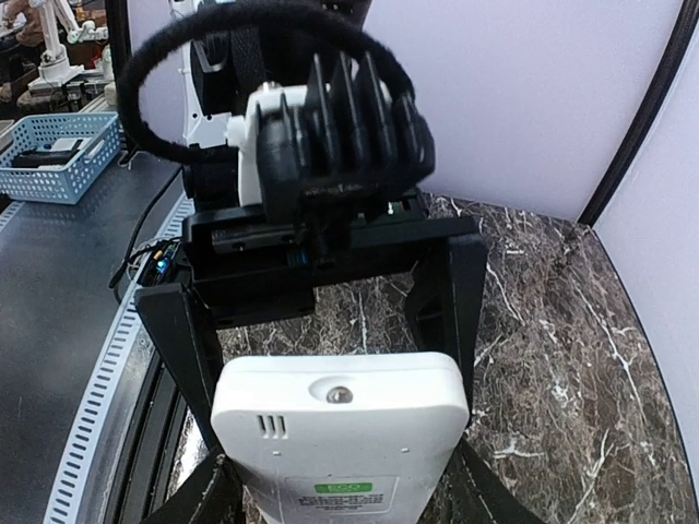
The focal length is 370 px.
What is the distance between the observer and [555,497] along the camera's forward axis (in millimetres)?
322

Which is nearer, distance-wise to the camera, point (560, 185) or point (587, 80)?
point (587, 80)

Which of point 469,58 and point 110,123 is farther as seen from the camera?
point 110,123

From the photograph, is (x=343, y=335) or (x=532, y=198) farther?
(x=532, y=198)

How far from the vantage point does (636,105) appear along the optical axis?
550 millimetres

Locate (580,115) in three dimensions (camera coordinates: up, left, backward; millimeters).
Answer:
(289, -472, -589)

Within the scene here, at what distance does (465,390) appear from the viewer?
137 mm

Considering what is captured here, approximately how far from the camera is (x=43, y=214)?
0.520 metres

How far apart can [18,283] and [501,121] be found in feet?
2.829

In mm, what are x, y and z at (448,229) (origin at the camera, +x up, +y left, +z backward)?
(13, -43, -144)

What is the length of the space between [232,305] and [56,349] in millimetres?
372

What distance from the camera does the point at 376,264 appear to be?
0.510 feet

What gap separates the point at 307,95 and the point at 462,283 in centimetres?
9.8

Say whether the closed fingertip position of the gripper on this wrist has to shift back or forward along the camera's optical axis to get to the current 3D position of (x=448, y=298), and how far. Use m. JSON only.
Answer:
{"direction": "forward", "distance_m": 0.048}

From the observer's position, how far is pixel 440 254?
0.146m

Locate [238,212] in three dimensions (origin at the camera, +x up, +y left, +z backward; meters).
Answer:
(0.019, 0.038, -0.138)

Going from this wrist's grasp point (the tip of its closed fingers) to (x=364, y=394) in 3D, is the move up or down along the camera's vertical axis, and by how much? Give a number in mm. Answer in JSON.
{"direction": "up", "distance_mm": 26}

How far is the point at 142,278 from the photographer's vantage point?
46.2cm

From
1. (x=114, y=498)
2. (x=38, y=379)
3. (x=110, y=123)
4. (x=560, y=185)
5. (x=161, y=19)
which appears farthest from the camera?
(x=560, y=185)

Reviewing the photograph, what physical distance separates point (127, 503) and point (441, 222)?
1.232ft

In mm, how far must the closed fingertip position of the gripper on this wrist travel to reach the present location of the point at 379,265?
82

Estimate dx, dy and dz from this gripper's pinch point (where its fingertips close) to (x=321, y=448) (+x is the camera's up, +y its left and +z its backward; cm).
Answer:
(1.3, 0.4, 2.1)

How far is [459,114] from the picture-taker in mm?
618

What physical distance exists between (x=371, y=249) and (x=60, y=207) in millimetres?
653

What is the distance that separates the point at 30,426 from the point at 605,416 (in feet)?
2.379

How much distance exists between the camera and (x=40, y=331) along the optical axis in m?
0.376

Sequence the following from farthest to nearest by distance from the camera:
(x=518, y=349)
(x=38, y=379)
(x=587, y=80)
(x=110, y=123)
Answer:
1. (x=110, y=123)
2. (x=587, y=80)
3. (x=518, y=349)
4. (x=38, y=379)
